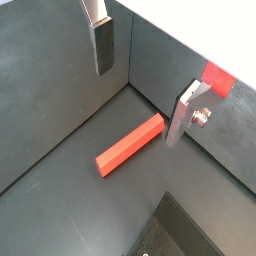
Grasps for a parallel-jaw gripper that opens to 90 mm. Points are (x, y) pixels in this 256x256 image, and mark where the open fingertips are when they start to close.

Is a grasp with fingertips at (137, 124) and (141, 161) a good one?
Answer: Yes

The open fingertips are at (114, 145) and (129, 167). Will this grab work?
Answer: Yes

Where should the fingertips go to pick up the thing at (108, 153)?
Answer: [[124, 131], [142, 165]]

